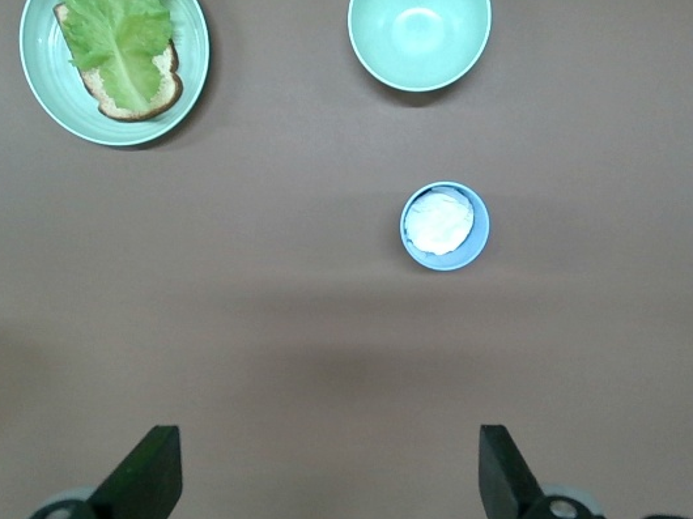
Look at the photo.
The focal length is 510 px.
**Question:** What is the true 3D distance from the green bowl at pixel (421, 17) to the spot at (285, 154) in inches?
**Answer:** Straight line: 7.9 in.

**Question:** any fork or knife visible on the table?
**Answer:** No, there's no cutlery in view.

**Question:** Camera distance of the spot at (285, 154) in inches?
**Answer:** 21.7 in or so.

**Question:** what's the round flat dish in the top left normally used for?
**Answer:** It's a plate, normally used for serving food.

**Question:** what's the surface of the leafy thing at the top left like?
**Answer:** It's ruffled and wrinkled, with a pale rib running through it.

**Question:** how far away is the green plate at pixel (38, 71) from the camera in this shot
Measure in inches.
**Answer:** Roughly 21.2 in.

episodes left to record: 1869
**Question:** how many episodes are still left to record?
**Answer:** There are 1869 episodes left to record.

**Question:** Taking 10 in as the threshold, is the green bowl at pixel (421, 17) beyond it from the camera?
**Answer:** yes

